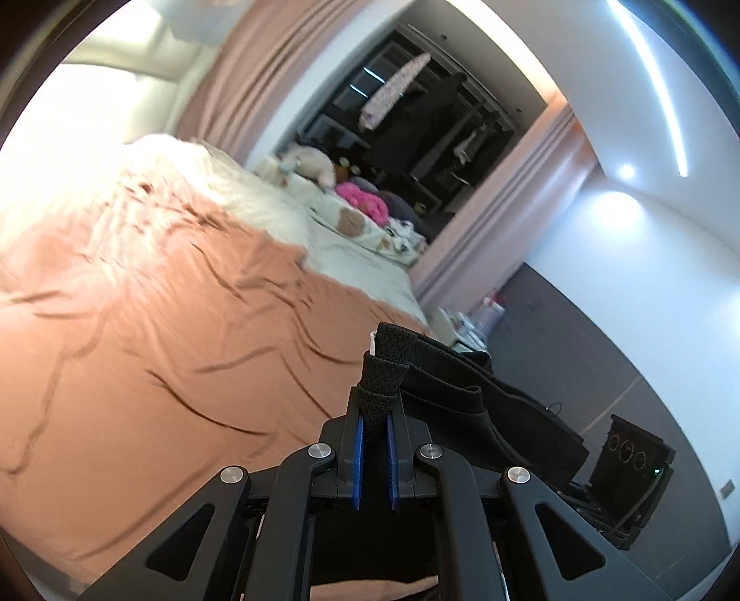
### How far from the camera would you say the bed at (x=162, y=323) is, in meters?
~0.47 meters

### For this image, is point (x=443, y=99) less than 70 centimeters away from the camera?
Nope

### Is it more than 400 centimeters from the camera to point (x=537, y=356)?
Nope

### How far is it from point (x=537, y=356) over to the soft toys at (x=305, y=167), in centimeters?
~187 centimeters

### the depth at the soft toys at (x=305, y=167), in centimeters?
~144 centimeters

